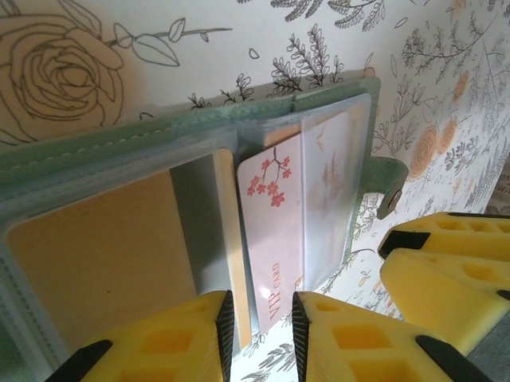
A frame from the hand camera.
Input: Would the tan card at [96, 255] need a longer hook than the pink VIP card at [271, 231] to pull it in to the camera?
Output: No
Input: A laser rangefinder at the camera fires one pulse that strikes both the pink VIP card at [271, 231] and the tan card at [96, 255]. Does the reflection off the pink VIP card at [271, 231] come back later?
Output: Yes
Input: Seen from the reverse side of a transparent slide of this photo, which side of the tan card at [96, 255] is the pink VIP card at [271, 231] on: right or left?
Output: Left
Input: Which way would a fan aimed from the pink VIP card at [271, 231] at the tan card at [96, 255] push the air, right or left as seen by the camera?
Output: Left
